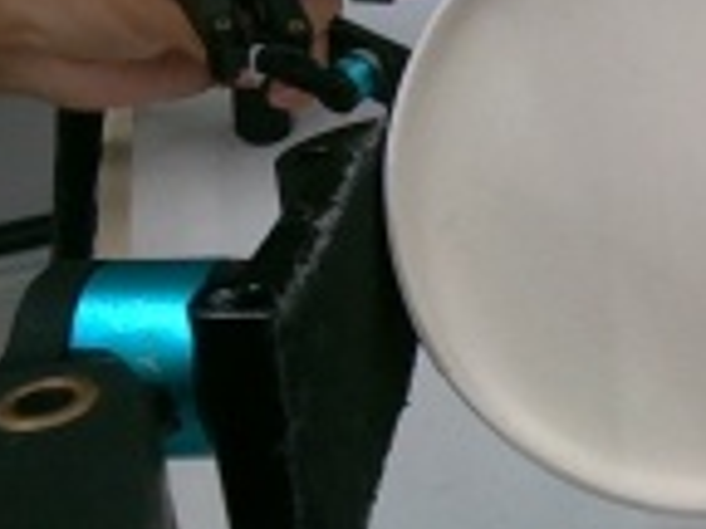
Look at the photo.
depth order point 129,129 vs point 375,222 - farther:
point 129,129
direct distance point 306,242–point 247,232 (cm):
34.1
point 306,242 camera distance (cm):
8.6
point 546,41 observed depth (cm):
9.6
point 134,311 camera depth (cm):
8.9
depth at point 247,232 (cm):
42.5
